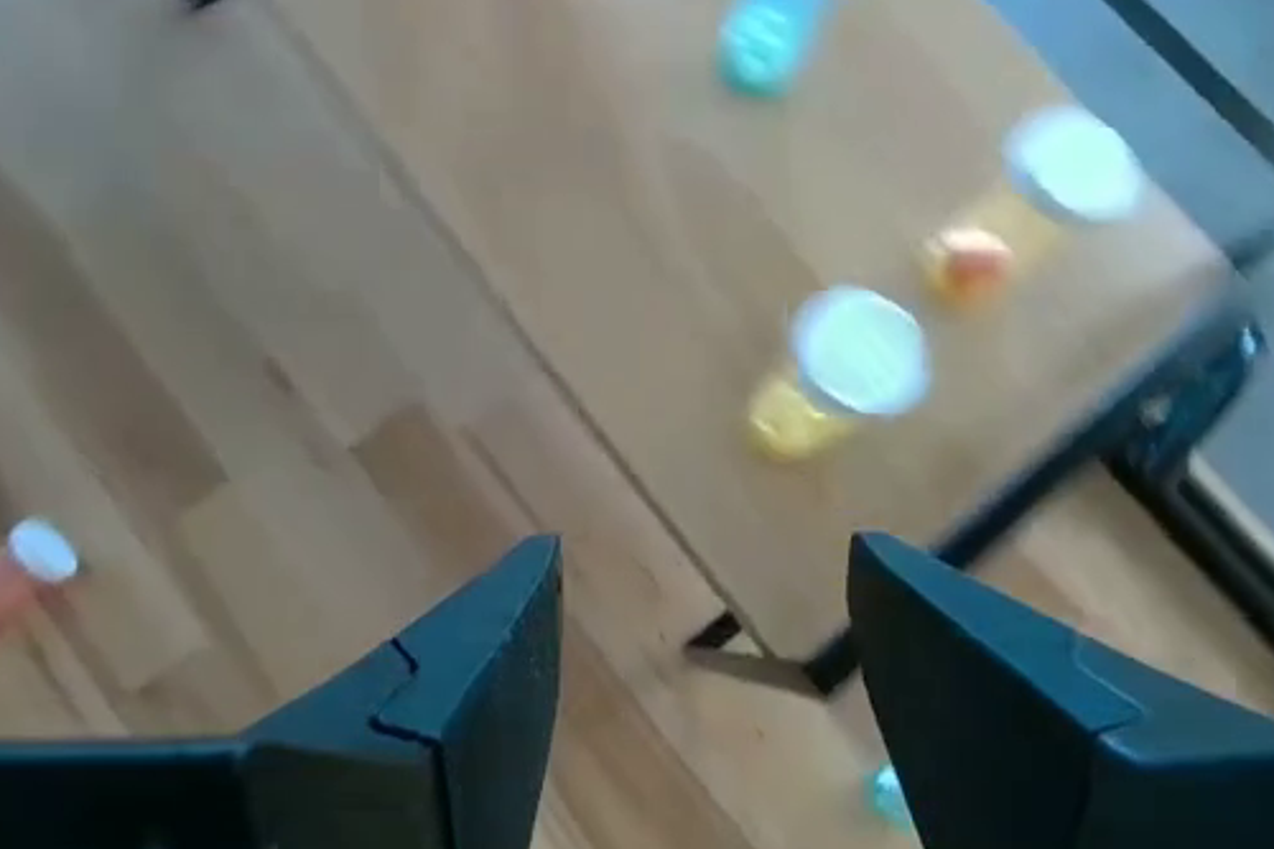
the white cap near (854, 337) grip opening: 2.7 cm.
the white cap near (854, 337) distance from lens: 17.1 cm.
